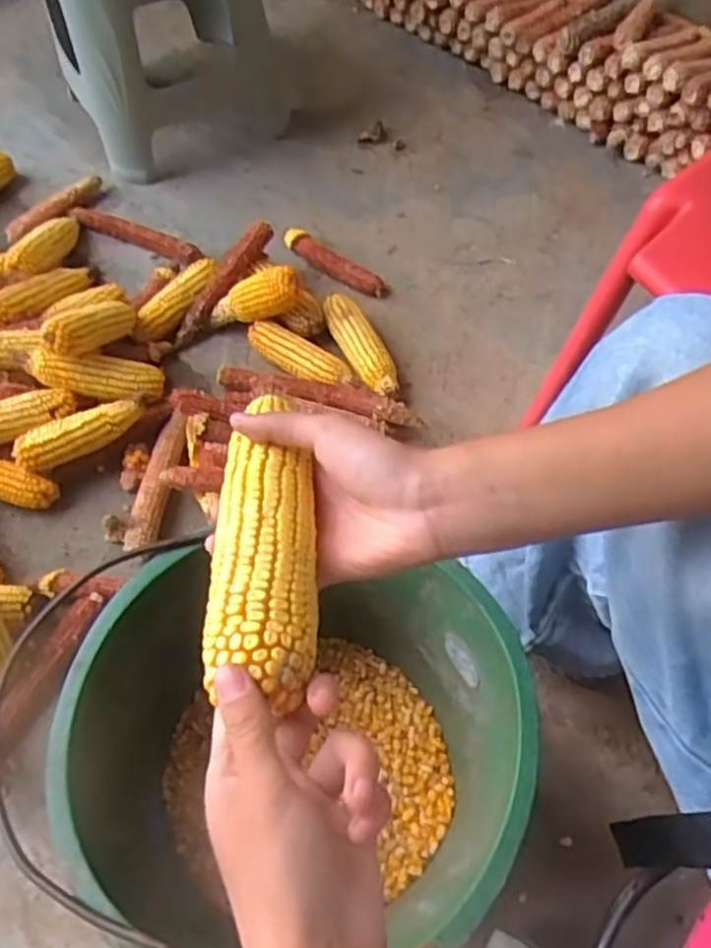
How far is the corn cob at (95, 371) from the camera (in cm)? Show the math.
Edges: (27, 361), (164, 389)
Actual size: about 16.3 cm
Size in the image = sqrt((164 - 27)^2 + (389 - 361)^2) = 140 px
Focal length: about 730 px
Depth = focal length * actual size / size in the image = 730 * 16.3 / 140 = 85.0 cm
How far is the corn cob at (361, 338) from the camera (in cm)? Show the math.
Edges: (330, 294), (394, 396)
Actual size: about 15.2 cm
Size in the image = sqrt((394 - 330)^2 + (396 - 294)^2) = 120 px
Depth = focal length * actual size / size in the image = 730 * 15.2 / 120 = 92.5 cm
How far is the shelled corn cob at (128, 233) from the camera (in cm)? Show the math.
Edges: (73, 209), (198, 259)
Actual size: about 19.4 cm
Size in the image = sqrt((198 - 73)^2 + (259 - 209)^2) = 135 px
Depth = focal length * actual size / size in the image = 730 * 19.4 / 135 = 104.9 cm
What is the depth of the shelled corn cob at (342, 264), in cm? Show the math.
Edges: (284, 233), (385, 296)
Actual size: about 16.7 cm
Size in the image = sqrt((385 - 284)^2 + (296 - 233)^2) = 119 px
Depth = focal length * actual size / size in the image = 730 * 16.7 / 119 = 102.4 cm
